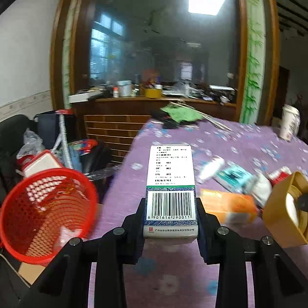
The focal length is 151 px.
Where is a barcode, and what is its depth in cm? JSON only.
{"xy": [171, 205], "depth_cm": 9.4}
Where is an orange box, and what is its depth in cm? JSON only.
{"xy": [228, 206], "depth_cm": 22.0}
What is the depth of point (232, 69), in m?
0.863
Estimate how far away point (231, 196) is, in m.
0.240
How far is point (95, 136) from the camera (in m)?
1.047
